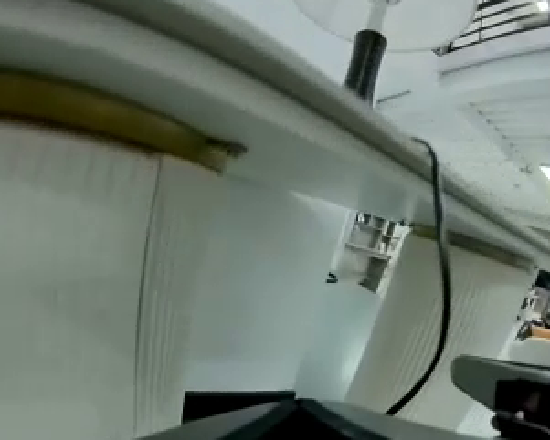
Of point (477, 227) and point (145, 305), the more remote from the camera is point (477, 227).
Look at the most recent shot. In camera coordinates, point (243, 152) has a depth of 0.24 m.
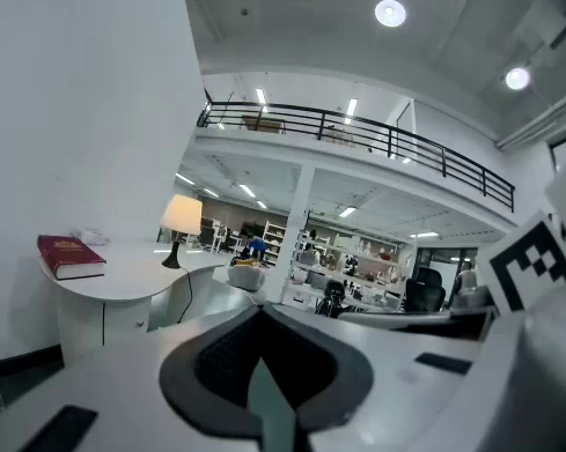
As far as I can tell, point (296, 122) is 3.20 m from the camera.
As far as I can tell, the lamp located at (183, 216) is 0.72 m from the camera.
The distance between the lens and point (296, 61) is 2.92 m.
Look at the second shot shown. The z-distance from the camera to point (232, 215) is 6.24 m.
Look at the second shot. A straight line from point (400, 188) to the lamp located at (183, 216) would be 3.26 m long.
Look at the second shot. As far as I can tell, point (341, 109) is 4.19 m from the camera.
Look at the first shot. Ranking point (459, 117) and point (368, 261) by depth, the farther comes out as point (368, 261).
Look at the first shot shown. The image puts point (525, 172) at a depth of 3.33 m.
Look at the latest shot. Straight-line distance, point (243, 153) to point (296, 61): 2.40 m.
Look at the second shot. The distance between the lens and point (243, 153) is 3.08 m.
